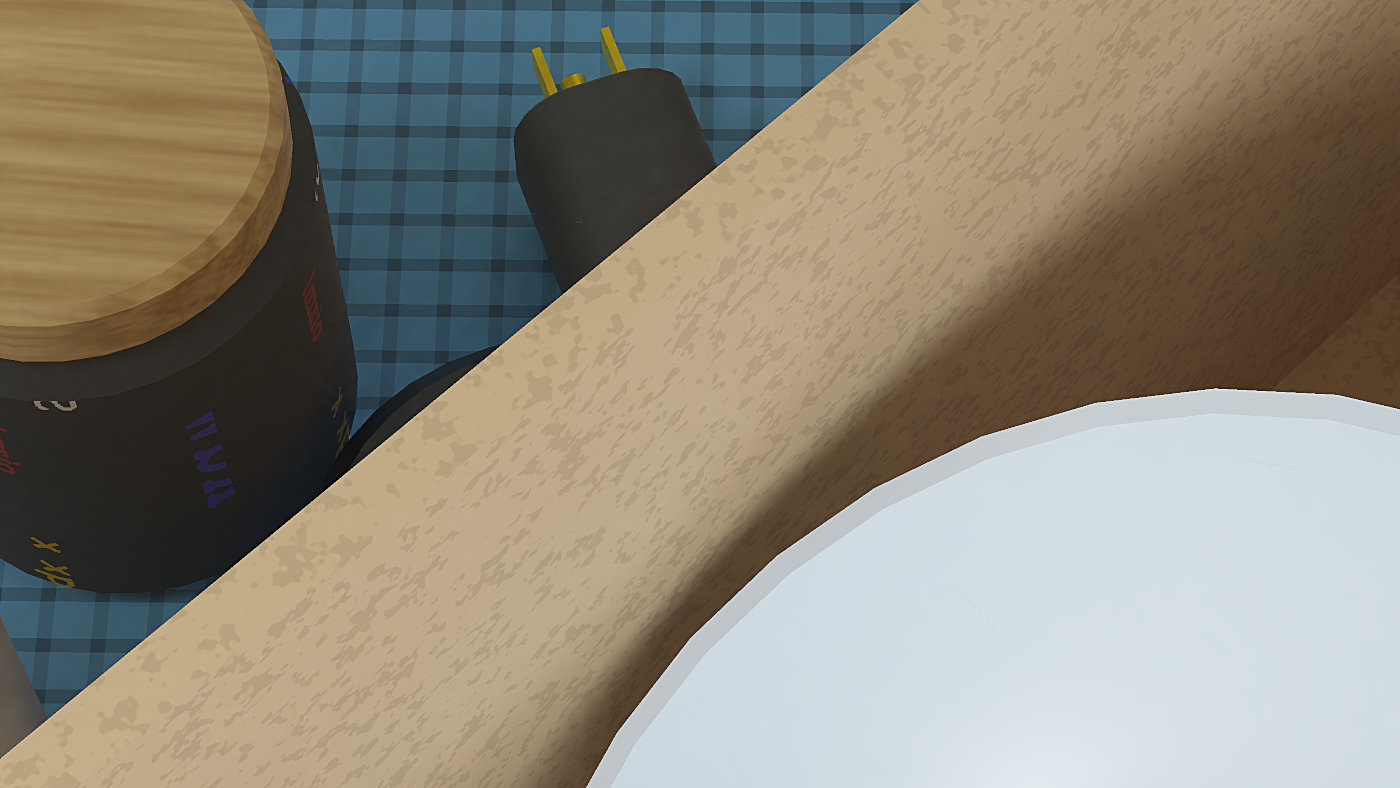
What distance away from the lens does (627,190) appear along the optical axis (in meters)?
0.563

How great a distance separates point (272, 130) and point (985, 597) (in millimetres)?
146

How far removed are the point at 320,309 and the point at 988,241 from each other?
0.506 ft

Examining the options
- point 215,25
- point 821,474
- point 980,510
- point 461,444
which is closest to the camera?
point 461,444

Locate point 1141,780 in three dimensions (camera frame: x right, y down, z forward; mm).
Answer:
(55, 48, 415)

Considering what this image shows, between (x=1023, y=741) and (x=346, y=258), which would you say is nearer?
(x=1023, y=741)

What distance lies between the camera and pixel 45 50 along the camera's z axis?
50.1 centimetres

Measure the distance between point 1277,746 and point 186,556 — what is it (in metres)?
0.212

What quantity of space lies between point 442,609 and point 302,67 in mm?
273

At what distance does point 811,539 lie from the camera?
39.8cm

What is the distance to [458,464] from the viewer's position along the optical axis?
33.5 cm

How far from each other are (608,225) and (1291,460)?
19.9cm

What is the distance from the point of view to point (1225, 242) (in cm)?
49.2

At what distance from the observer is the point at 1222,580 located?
0.401m

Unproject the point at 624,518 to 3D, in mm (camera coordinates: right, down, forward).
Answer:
(-9, 14, 382)

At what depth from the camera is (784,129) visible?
0.353m

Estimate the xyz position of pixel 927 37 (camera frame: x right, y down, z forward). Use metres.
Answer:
(0.024, -0.038, 0.358)

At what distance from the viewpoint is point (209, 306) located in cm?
50.0

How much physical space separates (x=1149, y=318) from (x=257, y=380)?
0.451 feet

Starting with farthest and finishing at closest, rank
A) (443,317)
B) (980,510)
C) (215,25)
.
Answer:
(443,317) → (215,25) → (980,510)

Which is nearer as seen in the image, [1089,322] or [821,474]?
[821,474]

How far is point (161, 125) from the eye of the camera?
496 mm

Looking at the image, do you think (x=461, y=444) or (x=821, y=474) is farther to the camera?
(x=821, y=474)
